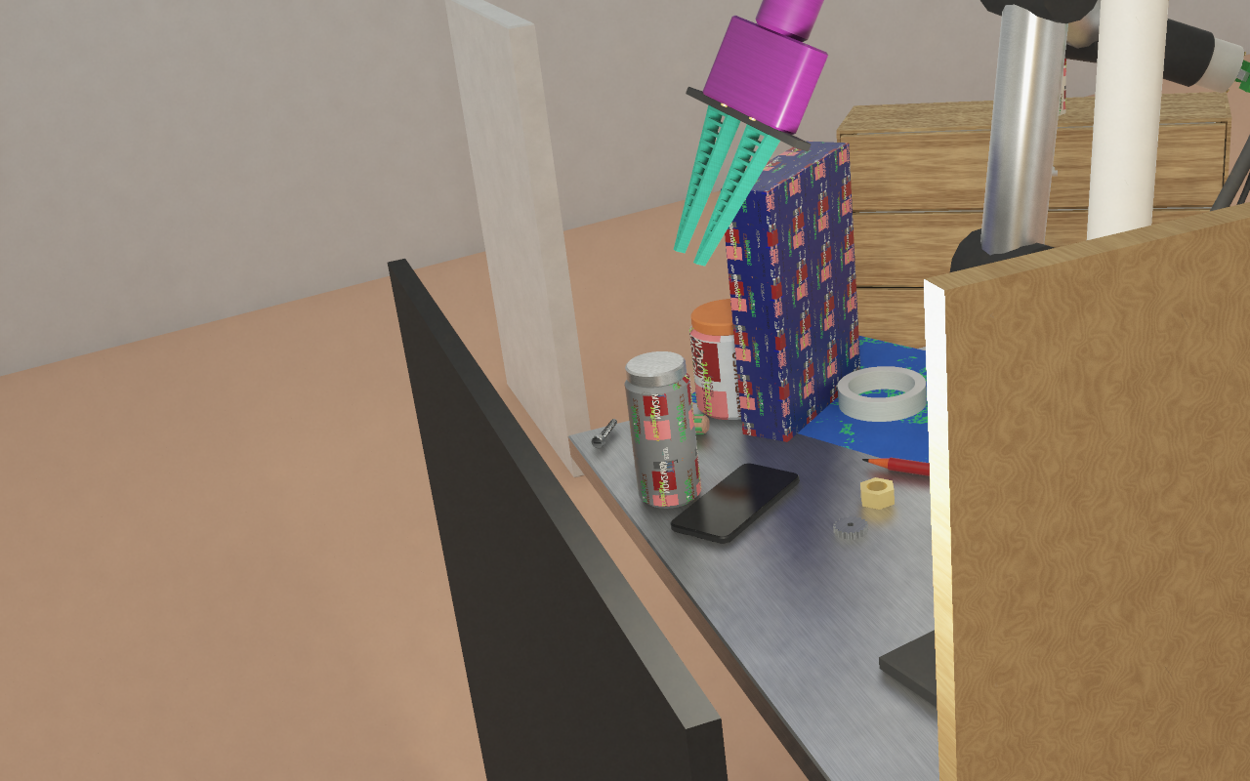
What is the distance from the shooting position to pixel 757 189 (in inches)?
57.64

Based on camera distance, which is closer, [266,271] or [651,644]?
[651,644]

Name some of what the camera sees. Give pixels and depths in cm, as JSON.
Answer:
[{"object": "phone", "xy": [734, 503], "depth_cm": 144.1}]

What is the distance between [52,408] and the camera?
408.3 cm

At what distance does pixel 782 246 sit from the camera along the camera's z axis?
1496mm

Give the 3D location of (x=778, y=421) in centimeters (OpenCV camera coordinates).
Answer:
(17.0, 3.4, 156.5)

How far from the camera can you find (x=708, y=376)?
63.82 inches

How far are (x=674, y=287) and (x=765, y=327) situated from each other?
289.9 centimetres

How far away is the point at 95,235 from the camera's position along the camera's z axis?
14.350ft

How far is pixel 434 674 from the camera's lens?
263.9 cm

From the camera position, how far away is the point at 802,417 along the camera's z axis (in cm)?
159.1

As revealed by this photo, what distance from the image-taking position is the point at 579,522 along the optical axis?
946 millimetres

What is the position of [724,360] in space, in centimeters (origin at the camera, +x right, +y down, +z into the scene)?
(11.2, -3.4, 160.3)

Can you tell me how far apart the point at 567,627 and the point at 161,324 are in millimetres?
3863

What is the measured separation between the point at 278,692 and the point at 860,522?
1.597 meters

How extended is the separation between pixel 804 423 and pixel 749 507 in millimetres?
201

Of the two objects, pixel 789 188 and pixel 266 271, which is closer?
pixel 789 188

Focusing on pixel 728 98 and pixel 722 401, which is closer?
pixel 728 98
